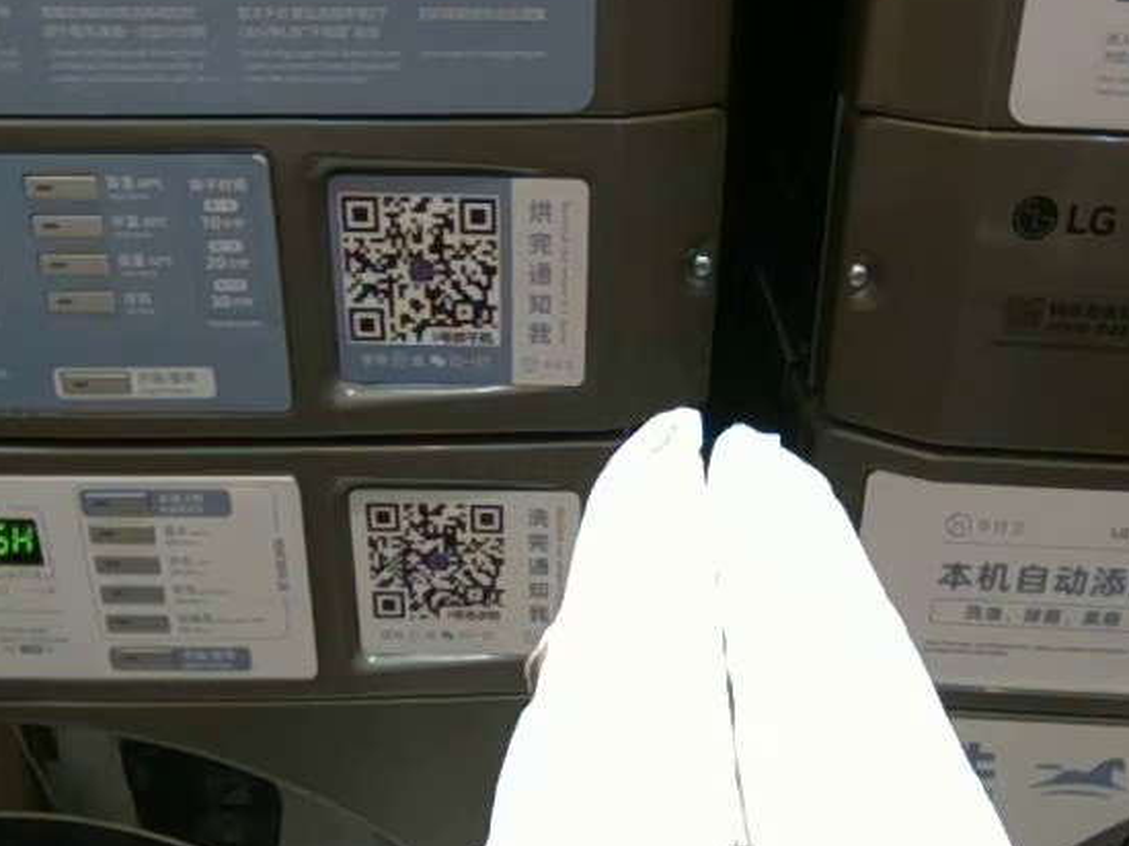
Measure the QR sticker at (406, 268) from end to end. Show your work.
Physical size: about 6.3 cm
Edge pixels: (341, 267), (501, 270)
Size in pixels = sqrt((501 - 341)^2 + (270 - 267)^2) = 160 px
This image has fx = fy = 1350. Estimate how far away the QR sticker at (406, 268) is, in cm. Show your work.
Distance = focal length * physical size / size in pixels = 1350 * 6.3 / 160 = 53.2 cm
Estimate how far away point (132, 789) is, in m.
0.69
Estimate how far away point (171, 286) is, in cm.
52.9
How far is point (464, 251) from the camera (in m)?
0.53
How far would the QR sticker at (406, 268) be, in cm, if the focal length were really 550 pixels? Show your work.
Distance = focal length * physical size / size in pixels = 550 * 6.3 / 160 = 21.7 cm
